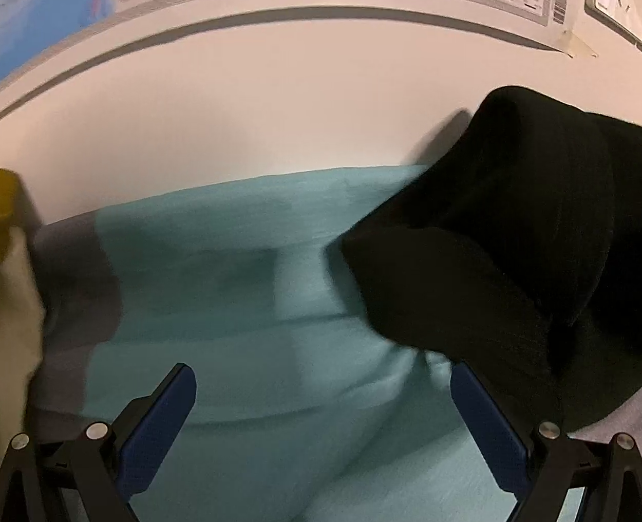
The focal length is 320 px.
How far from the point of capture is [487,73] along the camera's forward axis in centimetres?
14.7

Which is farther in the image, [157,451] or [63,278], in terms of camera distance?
[63,278]

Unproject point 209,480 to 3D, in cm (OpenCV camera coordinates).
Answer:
(-5.4, 10.6, 12.1)

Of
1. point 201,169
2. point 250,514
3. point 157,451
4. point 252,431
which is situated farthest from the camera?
point 201,169

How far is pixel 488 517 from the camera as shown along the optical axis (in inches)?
3.97

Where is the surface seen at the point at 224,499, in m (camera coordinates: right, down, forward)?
(-0.046, 0.112, 0.114)

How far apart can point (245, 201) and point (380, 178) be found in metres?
0.084

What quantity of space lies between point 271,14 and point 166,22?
0.171 ft

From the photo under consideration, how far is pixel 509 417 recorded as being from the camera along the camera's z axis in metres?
0.067

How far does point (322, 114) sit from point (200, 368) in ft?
0.507

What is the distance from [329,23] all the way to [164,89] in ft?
0.295

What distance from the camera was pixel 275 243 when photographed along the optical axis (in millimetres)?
196

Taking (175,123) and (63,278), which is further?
(63,278)

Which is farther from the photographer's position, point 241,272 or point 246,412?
point 241,272

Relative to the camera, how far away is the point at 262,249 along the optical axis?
0.644 feet

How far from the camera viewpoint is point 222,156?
169 mm

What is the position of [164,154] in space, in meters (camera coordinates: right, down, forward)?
(-0.090, -0.062, 0.161)

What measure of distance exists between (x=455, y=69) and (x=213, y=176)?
15.5 cm

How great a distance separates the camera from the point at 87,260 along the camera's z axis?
0.595 ft

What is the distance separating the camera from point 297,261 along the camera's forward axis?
20.1 cm

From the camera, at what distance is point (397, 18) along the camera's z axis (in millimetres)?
124

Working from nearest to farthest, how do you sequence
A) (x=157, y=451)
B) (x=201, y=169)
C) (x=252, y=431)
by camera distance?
(x=157, y=451), (x=252, y=431), (x=201, y=169)

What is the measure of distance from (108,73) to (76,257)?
0.131 meters
